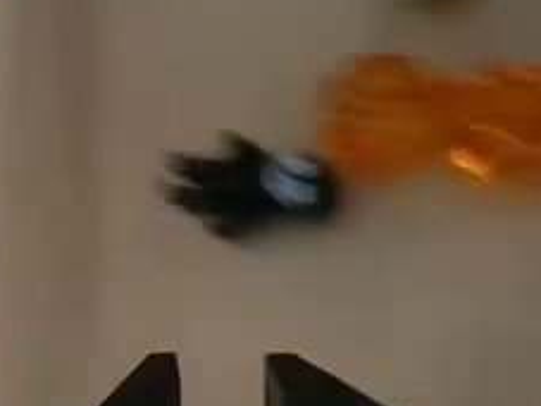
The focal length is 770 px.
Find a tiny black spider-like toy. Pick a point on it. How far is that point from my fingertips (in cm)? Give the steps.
Where the fingertips would meet: at (240, 395), depth ≈ 11.0 cm
Tiny black spider-like toy: at (246, 189), depth ≈ 15.0 cm
Forward = object depth - fingertip depth = 15.0 - 11.0 = 4.0 cm
Right of the fingertips ≈ 0.5 cm
Down from the fingertips ≈ -3.3 cm
Straight-line distance = √(forward² + right² + down²) = √(4.0² + 0.5² + (-3.3)²) = 5.2 cm
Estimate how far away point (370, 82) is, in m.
0.145
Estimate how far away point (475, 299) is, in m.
0.133
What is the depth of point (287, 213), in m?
0.148
